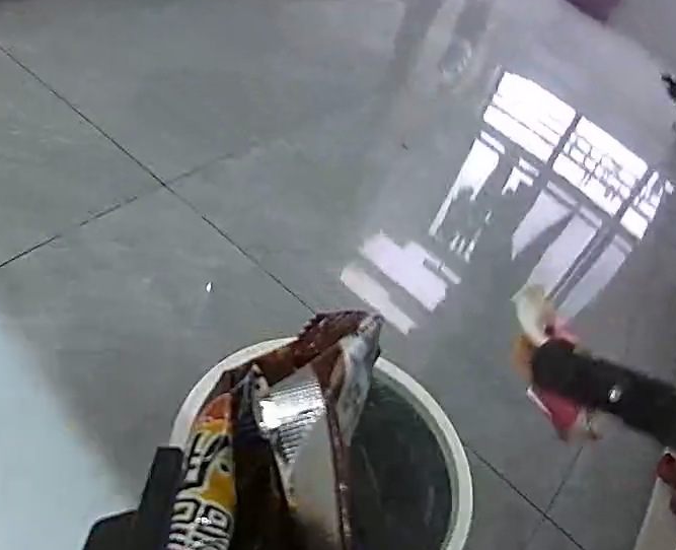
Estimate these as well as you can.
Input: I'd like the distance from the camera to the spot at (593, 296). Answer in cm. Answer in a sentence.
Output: The estimated depth of the spot at (593, 296) from the camera is 121.9 cm.
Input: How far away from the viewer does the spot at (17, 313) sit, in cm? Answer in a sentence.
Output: The range from the camera to the spot at (17, 313) is 75.6 cm.
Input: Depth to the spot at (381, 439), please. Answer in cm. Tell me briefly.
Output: The depth of the spot at (381, 439) is 56.6 cm.
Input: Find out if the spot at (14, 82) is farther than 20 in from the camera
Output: yep
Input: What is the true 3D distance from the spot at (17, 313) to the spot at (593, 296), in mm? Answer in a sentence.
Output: The segment joining the spot at (17, 313) and the spot at (593, 296) has a length of 1066 mm.
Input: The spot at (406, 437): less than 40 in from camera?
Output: yep
